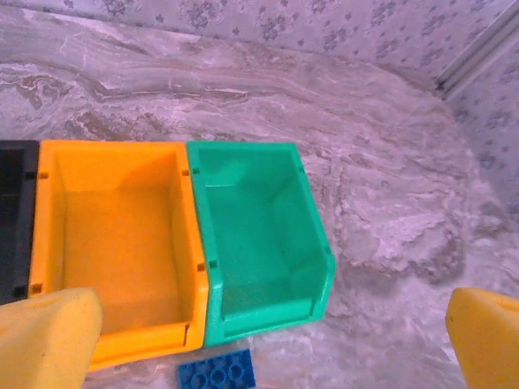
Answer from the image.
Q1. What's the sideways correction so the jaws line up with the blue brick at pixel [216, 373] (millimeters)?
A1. left 48

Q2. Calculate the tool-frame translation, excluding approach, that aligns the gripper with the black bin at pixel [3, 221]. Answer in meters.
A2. left 0.245 / down 0.099

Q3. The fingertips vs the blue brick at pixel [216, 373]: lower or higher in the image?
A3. Higher.

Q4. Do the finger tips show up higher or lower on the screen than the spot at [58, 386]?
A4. Higher.

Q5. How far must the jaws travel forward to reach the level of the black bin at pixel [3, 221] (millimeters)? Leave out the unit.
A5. 193

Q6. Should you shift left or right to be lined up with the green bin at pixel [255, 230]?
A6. left

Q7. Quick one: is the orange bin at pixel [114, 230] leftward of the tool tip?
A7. Yes.

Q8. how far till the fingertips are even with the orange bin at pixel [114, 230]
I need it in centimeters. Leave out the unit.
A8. 21.6

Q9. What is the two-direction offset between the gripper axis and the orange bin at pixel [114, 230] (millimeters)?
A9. left 157 / down 123

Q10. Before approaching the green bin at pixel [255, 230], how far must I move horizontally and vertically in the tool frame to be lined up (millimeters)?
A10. left 19 / down 155

